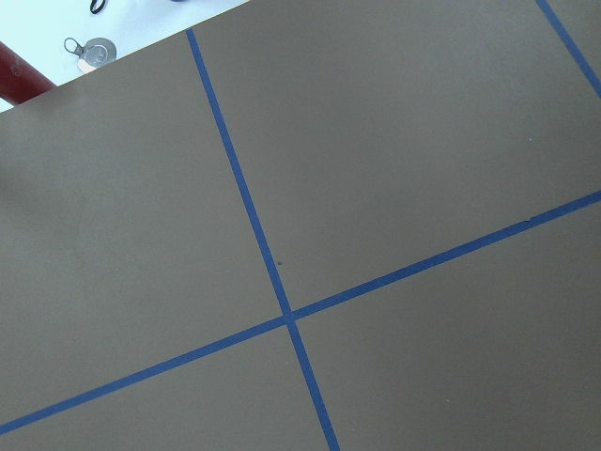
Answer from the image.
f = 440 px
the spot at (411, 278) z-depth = 18 inches.
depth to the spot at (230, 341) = 19 inches.
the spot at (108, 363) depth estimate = 19 inches.
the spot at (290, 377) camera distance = 18 inches.
